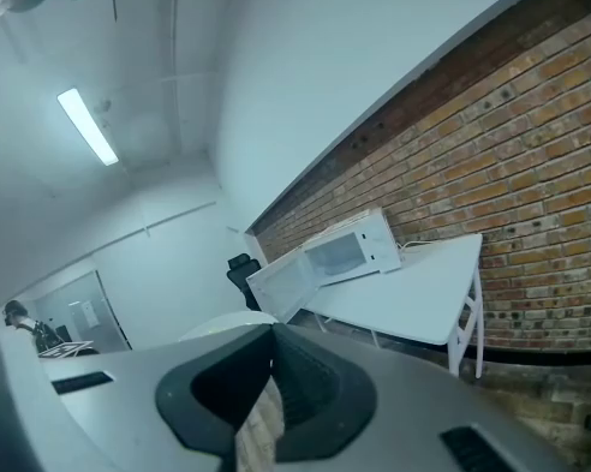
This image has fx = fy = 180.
Tell me whether pixel column 427, row 129 is closer to the camera than pixel column 312, row 102. Yes
Distance of pixel column 202, row 268 from the lens? Answer in a sentence. The camera is 264 centimeters from pixel column 202, row 268.
Can you tell if pixel column 322, row 311 is closer to the camera than pixel column 406, row 192? Yes
What's the z-distance of pixel column 139, row 105 from the camera? Tell me briefly. 142 centimeters from the camera.
Checking: how far is pixel column 180, row 288 from my camera right now? Answer in a sentence. It's roughly 243 centimeters from the lens.
How far would I have to move to get from pixel column 139, row 105 to pixel column 427, row 129 in a straight line? Answer in a sentence. It comes to 274 centimeters.
Quick check: how far is pixel column 202, row 268 from pixel column 312, row 102? Answer in a sentence. My estimate is 267 centimeters.
